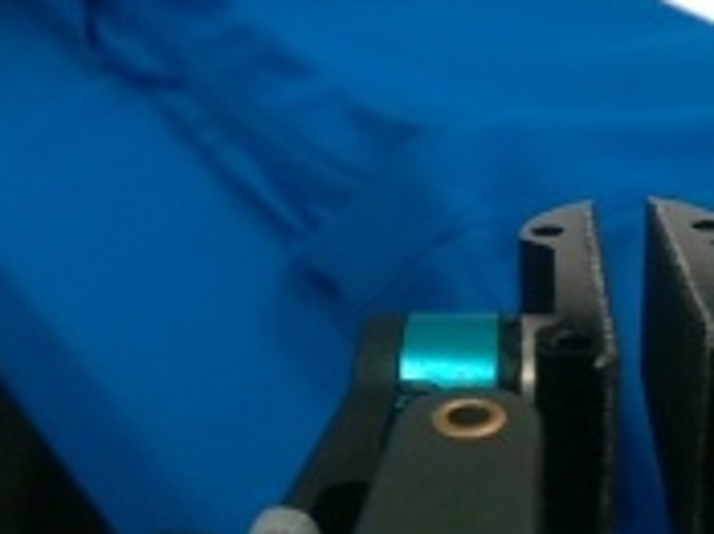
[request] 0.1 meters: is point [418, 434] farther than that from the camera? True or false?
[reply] false
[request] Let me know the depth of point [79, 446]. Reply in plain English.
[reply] Somewhere near 0.177 meters.
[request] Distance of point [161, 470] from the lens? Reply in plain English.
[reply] 0.151 meters from the camera.
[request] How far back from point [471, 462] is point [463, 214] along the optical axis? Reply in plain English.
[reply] Approximately 0.105 meters.
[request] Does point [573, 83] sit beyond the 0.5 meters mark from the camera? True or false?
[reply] false
